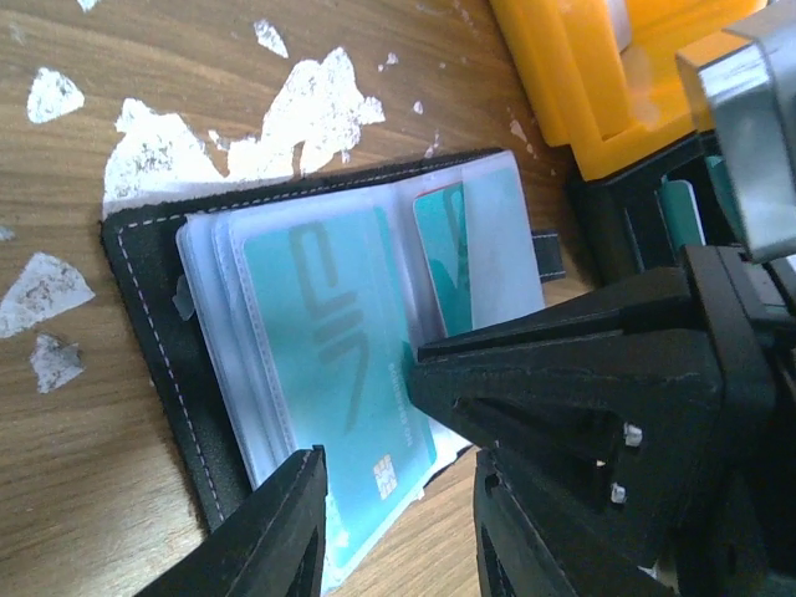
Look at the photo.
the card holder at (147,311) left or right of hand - Left.
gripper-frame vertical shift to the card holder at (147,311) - Up: 3 cm.
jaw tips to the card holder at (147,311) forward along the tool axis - 2 cm.
